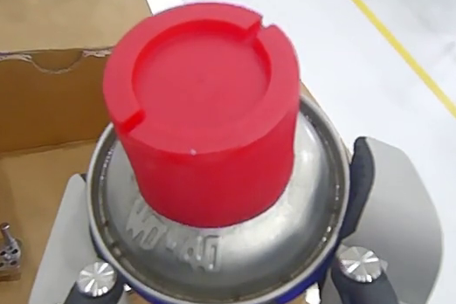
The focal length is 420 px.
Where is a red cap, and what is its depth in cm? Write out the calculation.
Position in the image: (201, 86)
Edges: (201, 3), (201, 226)
Size in pixels = 226 - 3 = 223 px
Actual size ≈ 4.5 cm
Depth = focal length * actual size / size in pixels = 420 * 4.5 / 223 = 8.5 cm
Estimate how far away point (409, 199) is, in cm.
9.7
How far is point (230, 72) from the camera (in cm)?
7.9
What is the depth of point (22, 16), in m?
0.40
